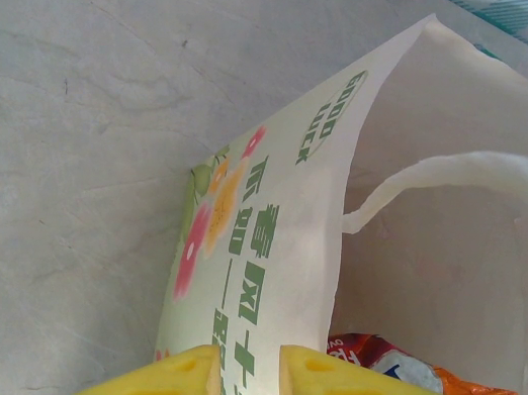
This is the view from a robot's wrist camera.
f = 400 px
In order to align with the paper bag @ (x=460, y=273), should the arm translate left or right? right
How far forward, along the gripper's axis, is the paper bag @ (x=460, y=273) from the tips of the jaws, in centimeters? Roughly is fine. about 13 centimeters
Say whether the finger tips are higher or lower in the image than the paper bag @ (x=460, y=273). lower
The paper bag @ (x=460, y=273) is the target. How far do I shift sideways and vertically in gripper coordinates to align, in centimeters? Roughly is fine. 13 centimeters right, 6 centimeters down
